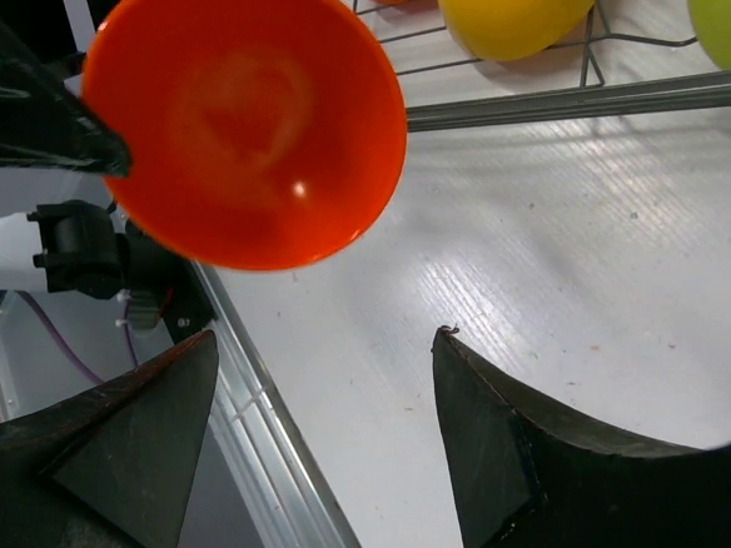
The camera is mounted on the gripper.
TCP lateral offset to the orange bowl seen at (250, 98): left: 2.9cm
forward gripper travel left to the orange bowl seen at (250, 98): 8.9cm
